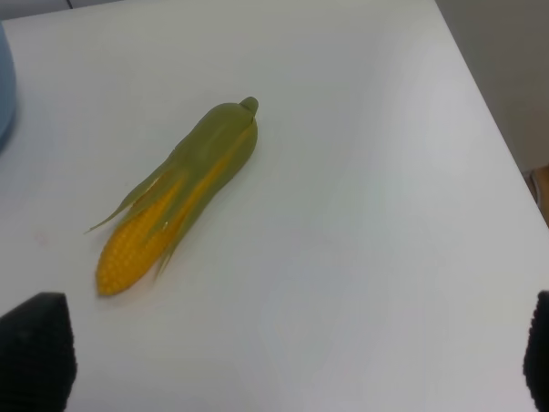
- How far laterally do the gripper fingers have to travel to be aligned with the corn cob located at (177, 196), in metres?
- 0.078 m to the left
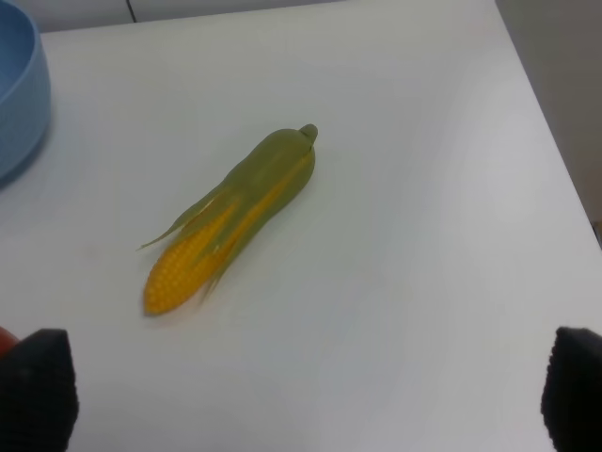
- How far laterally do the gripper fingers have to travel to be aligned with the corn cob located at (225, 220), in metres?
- 0.050 m to the left
